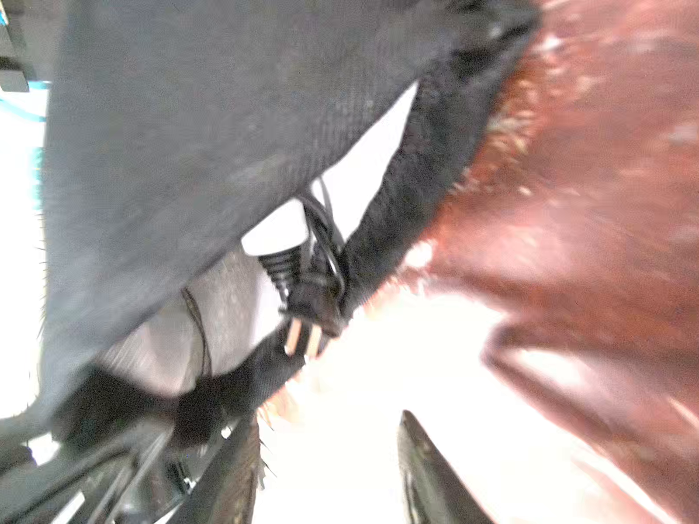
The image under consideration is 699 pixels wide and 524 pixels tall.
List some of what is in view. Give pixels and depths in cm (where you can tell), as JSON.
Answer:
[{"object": "plug", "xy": [316, 302], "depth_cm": 14.0}, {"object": "white dryer", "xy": [276, 230]}]

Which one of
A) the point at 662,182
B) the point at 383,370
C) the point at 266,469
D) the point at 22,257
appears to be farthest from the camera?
the point at 22,257

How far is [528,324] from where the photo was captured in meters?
0.09

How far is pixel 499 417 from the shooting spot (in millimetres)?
110

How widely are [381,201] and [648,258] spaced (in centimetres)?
7.6

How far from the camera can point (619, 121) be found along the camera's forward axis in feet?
0.23

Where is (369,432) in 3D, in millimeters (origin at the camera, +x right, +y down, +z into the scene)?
(11, 91, 171)

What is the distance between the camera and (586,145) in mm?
74

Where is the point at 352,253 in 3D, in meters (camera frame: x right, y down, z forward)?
(0.001, -0.004, 0.139)

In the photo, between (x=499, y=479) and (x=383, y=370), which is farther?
(x=383, y=370)

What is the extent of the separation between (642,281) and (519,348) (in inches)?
1.38

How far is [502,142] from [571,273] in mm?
38

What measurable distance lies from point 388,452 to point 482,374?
0.08m

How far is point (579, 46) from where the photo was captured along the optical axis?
0.07 meters

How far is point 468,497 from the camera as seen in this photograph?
6.6cm

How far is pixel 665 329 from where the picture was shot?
0.07 metres

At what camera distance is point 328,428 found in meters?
0.21

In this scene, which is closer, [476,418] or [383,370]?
[476,418]
